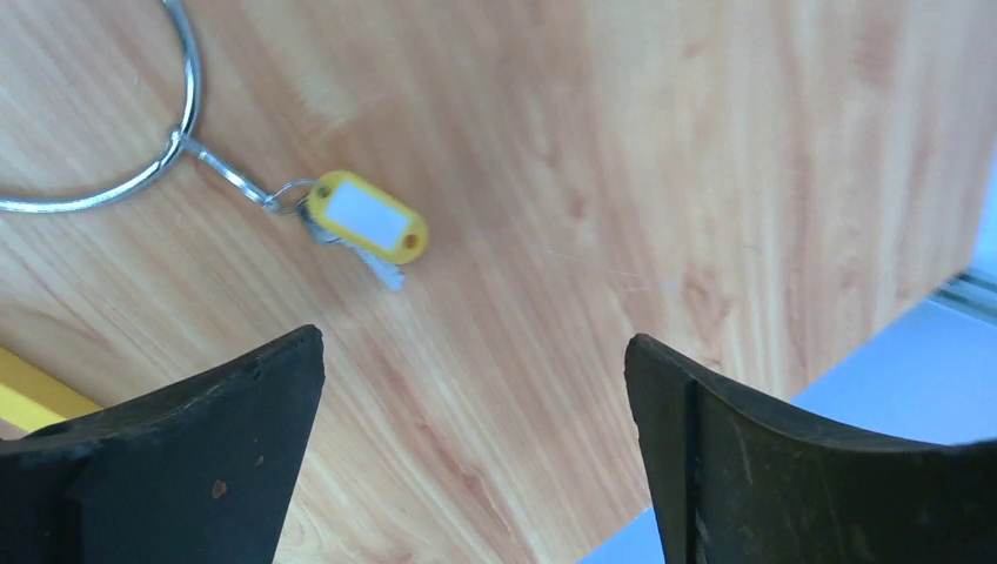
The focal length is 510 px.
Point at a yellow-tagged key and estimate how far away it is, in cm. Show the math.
Position in the image: (354, 210)
Endpoints: (313, 188), (424, 246)
Size in the image = √((424 − 313)² + (246 − 188)²) = 125 px
Actual size ≈ 4.8 cm
Depth = focal length × actual size / size in the image = 510 × 4.8 / 125 = 19.6 cm
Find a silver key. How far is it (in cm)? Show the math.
Position in the image: (386, 269)
Endpoints: (297, 212), (403, 285)
Size in the image = √((403 − 297)² + (285 − 212)²) = 129 px
Actual size ≈ 5.0 cm
Depth = focal length × actual size / size in the image = 510 × 5.0 / 129 = 19.8 cm
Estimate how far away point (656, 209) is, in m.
0.251
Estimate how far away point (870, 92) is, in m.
0.282
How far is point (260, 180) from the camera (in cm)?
16.8
